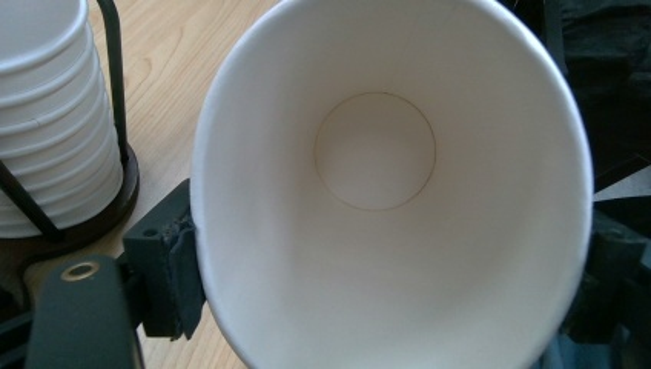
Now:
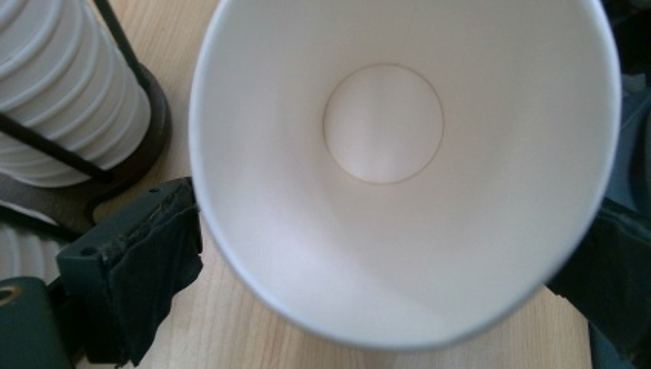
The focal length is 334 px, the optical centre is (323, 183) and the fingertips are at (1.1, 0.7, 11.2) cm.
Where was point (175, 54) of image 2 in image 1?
[158, 138]
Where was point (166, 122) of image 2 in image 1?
[133, 194]
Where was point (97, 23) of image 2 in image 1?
[104, 89]
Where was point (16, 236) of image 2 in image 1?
out of view
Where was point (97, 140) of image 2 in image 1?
[66, 199]
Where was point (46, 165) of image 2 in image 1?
[2, 213]
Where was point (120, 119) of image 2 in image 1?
[95, 183]
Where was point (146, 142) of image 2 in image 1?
[109, 210]
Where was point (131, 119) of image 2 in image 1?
[104, 185]
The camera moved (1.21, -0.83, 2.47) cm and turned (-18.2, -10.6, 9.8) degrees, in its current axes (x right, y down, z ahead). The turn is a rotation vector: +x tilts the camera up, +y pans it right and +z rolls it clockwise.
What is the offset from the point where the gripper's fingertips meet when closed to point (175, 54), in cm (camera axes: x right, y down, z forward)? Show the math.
Same point in image 1: (158, 138)
Lens distortion: small
Corrected for the turn = (158, 138) rotated by (18.2, 10.6, -9.8) degrees = (205, 55)
Shift in x = 205 - 175 = 30 px
Pixels from centre = 205 - 323 = -118 px
Depth = (focal length × move right - pixels from centre × move ahead) / shift = (334 × 1.21 - (-118) × 2.47) / 30 = (404.14 - (-291.46)) / 30 = 695.6 / 30 = 23.2 cm
Right of the camera ≈ -10.4 cm
Down from the camera ≈ -9.1 cm
From the fingertips = (right, down, depth) - fingertips = (-10.4, -9.1, 23.2) - (1.1, 0.7, 11.2) = (-11.5, -9.8, 12.0) cm
Between the fingers? no
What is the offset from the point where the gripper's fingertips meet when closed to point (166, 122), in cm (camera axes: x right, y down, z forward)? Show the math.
Same point in image 1: (133, 194)
Lens distortion: small
Corrected for the turn = (133, 194) rotated by (18.2, 10.6, -9.8) degrees = (200, 115)
Shift in x = 200 - 166 = 34 px
Pixels from centre = 200 - 323 = -123 px
Depth = (focal length × move right - pixels from centre × move ahead) / shift = (334 × 1.21 - (-123) × 2.47) / 34 = (404.14 - (-303.81)) / 34 = 707.95 / 34 = 20.8 cm
Right of the camera ≈ -9.9 cm
Down from the camera ≈ -3.9 cm
From the fingertips = (right, down, depth) - fingertips = (-9.9, -3.9, 20.8) - (1.1, 0.7, 11.2) = (-11.0, -4.6, 9.6) cm
Between the fingers? no
